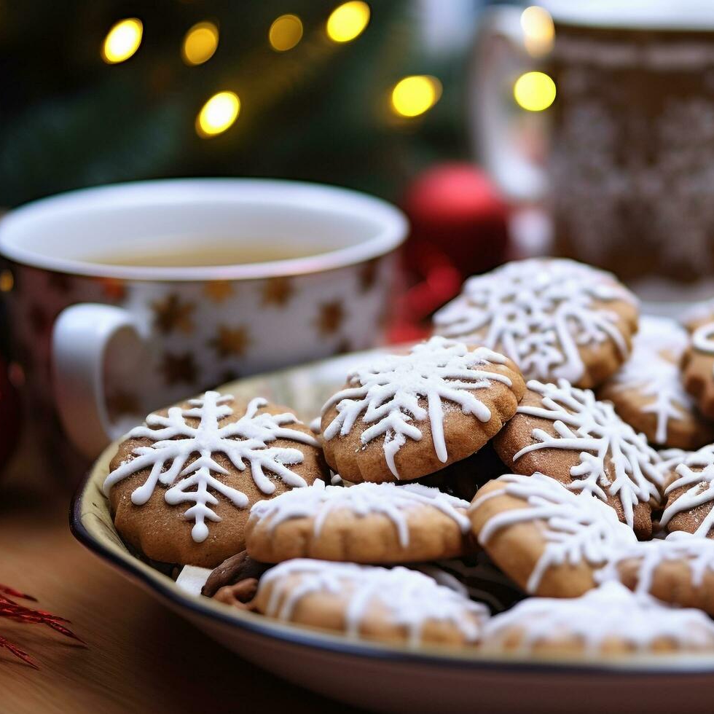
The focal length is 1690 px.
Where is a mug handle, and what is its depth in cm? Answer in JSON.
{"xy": [496, 110], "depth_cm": 66.5}
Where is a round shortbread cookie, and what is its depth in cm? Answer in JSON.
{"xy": [418, 410], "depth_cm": 41.5}
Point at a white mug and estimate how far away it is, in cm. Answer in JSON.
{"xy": [187, 307], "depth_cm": 48.3}
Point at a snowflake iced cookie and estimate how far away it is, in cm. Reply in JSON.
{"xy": [602, 626], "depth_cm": 35.2}
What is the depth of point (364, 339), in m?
0.521
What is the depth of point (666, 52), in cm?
56.8
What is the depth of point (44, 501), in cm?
49.8
